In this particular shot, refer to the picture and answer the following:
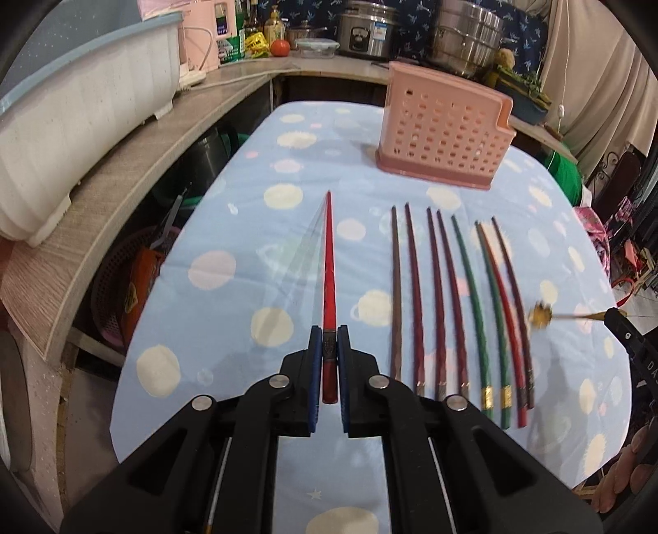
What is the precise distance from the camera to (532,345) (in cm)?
18.7

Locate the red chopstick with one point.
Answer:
[329,288]

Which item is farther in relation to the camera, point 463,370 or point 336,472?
point 463,370

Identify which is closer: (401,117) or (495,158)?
(401,117)

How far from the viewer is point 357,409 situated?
0.071m

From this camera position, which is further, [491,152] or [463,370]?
[491,152]

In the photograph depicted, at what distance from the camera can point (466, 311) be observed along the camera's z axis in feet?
0.685

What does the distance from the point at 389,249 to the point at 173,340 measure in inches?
8.53

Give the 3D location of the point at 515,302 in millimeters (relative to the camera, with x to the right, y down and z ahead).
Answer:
(198, 38, 214)

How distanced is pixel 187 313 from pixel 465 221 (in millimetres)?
317

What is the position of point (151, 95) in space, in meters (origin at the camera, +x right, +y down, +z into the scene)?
(-0.258, -0.248, 0.232)

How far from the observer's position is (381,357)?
0.184 m

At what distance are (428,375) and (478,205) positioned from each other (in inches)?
9.49

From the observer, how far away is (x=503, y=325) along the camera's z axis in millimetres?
197

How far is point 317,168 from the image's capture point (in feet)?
1.028

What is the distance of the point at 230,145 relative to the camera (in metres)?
0.587

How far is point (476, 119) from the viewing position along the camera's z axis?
9.07 inches

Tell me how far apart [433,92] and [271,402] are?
30.9 cm
